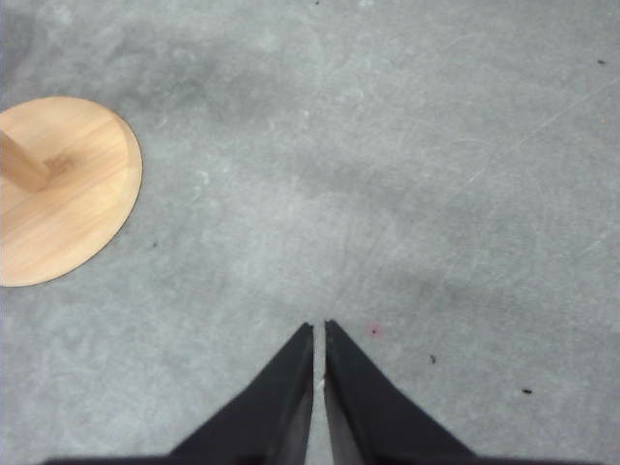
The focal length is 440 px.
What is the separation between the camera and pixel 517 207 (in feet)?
0.944

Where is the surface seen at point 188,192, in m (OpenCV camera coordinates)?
(-0.087, -0.029, 0.317)

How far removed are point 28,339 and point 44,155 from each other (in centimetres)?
13.0

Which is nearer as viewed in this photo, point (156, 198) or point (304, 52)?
point (156, 198)

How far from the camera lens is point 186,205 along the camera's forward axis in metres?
0.313

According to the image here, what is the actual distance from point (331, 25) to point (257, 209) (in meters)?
0.171

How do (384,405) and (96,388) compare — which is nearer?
(384,405)

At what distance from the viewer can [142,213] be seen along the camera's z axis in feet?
1.031

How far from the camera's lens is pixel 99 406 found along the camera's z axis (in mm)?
270

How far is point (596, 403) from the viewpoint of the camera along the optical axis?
24.1 centimetres

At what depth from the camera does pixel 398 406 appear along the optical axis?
0.080 meters

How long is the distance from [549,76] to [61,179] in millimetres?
357

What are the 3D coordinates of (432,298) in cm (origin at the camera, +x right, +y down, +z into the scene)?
(7.6, 4.1, 27.2)

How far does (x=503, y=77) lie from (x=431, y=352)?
21.0 centimetres

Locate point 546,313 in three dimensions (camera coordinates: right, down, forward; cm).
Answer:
(14.1, 4.8, 26.2)

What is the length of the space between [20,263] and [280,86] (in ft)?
0.730

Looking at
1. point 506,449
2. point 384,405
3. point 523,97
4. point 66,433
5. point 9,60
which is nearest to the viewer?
point 384,405

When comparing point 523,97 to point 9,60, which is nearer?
point 523,97

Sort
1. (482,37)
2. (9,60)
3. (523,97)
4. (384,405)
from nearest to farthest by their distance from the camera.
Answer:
(384,405)
(523,97)
(482,37)
(9,60)

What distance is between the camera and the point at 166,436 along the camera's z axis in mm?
259

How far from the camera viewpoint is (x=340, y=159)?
31.5 cm

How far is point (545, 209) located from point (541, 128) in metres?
0.063

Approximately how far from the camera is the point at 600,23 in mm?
335
